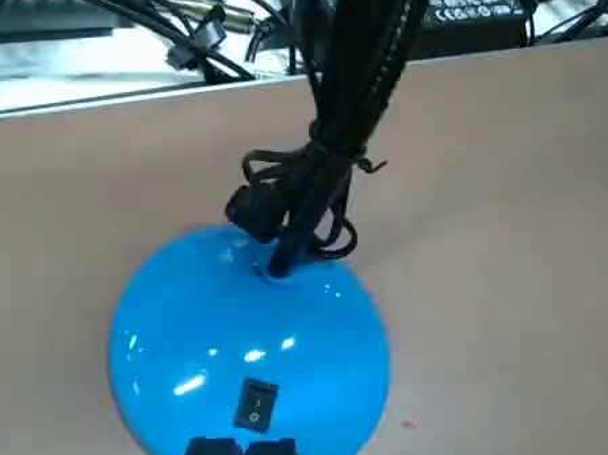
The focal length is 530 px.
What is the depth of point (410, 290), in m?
0.305
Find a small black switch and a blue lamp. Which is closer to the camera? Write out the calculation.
Small black switch: pixel (257, 393), depth: about 22.0 cm
Blue lamp: pixel (251, 339), depth: about 26.1 cm
Compare the depths: 22.0 < 26.1
Closer to the camera: small black switch
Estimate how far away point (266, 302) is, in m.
0.267
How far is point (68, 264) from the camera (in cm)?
26.1
